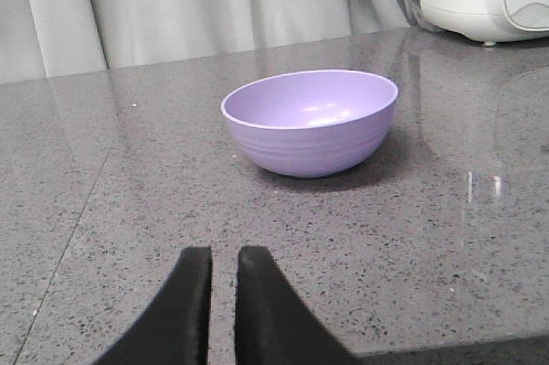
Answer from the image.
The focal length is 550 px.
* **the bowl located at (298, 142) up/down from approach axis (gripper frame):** Down: 0.057 m
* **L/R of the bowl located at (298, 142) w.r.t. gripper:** Right
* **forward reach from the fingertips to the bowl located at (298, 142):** 0.244 m
